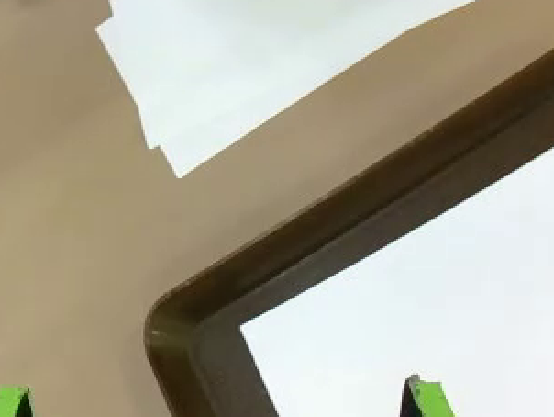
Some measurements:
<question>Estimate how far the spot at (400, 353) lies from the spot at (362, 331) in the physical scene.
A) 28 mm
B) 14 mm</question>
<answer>A</answer>
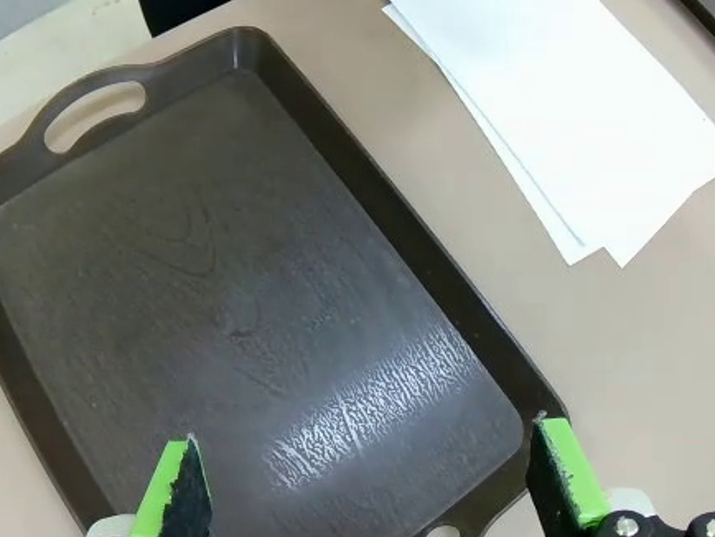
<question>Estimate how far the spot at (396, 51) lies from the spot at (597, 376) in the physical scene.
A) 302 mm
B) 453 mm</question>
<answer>A</answer>
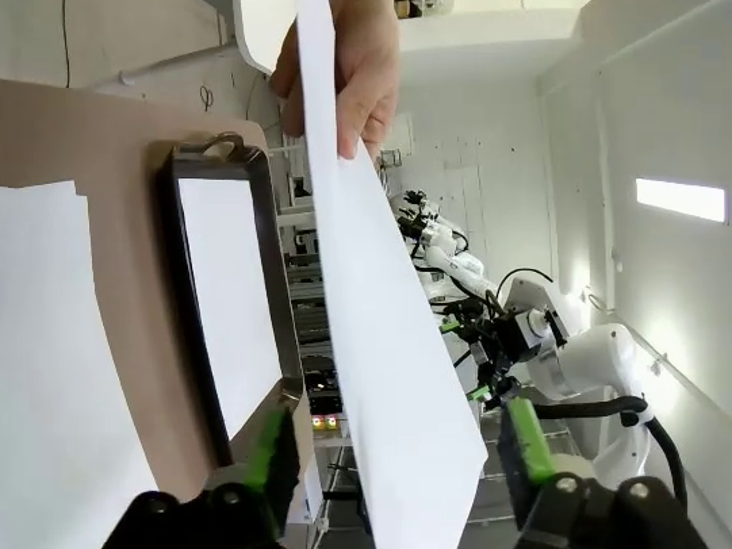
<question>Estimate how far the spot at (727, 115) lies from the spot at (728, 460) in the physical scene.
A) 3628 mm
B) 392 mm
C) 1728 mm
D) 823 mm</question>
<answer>C</answer>
